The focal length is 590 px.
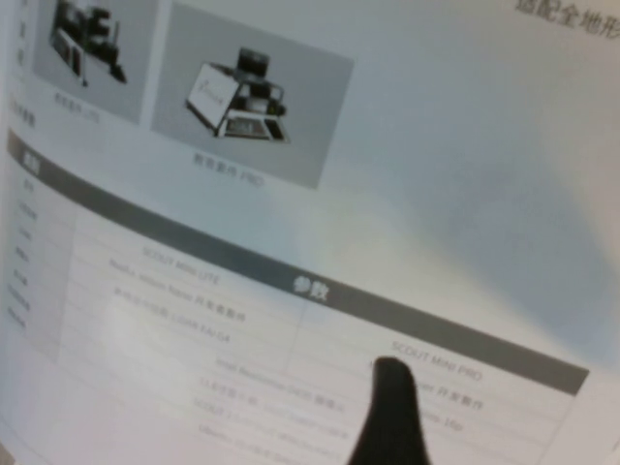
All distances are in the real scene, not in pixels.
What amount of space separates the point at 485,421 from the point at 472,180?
5.9 cm

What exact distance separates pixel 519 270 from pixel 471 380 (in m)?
0.030

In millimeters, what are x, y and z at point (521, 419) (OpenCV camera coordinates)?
(51, 41, 140)

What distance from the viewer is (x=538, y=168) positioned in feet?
0.407

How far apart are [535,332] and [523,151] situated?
0.041 meters

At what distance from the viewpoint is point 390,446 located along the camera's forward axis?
3.36 inches

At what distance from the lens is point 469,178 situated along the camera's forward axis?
12.9cm

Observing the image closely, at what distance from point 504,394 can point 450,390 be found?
0.012m

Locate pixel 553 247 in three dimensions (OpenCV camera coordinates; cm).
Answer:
(5.3, 0.0, 12.8)

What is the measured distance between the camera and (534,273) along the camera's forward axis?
5.13 inches

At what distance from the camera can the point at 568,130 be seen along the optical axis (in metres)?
0.121

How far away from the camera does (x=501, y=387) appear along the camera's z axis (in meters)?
0.140

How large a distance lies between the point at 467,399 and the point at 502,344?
1.7 cm

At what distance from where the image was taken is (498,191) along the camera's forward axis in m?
0.128

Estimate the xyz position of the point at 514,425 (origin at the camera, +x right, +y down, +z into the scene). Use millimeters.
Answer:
(49, 43, 141)

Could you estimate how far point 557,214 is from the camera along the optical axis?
0.412 feet

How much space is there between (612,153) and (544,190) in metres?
0.014

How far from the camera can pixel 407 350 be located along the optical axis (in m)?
0.144
